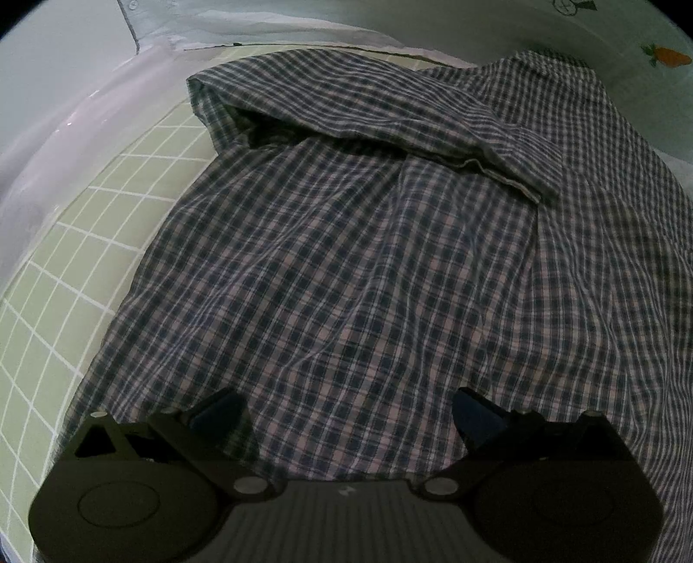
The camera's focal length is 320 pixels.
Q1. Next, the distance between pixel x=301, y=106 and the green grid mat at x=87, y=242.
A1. 19.6 cm.

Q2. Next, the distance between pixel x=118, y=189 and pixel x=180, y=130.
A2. 8.3 cm.

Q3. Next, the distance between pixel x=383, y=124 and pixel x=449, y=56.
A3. 30.4 cm.

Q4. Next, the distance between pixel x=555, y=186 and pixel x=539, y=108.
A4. 11.2 cm.

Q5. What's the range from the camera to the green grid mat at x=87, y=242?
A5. 19.0 cm.

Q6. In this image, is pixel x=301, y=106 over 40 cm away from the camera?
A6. No.

